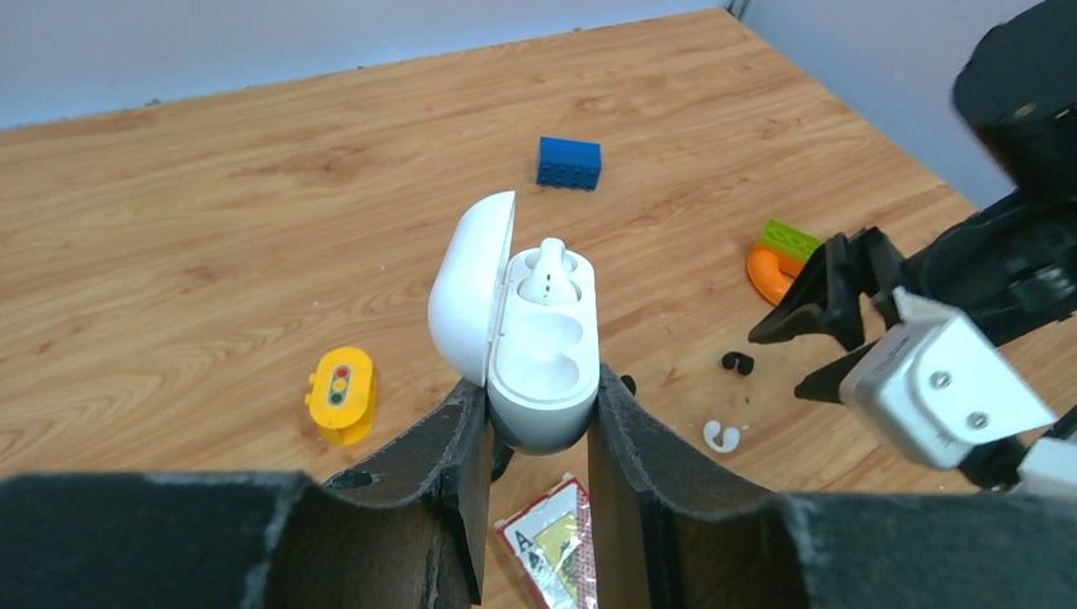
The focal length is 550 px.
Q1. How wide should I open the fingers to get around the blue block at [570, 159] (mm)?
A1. around 63 mm

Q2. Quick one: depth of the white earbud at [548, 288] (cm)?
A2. around 13.5 cm

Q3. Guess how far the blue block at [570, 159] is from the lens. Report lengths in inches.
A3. around 21.9 in

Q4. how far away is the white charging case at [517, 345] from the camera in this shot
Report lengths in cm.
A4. around 12.0 cm

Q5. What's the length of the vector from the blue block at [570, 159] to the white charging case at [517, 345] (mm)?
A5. around 466 mm

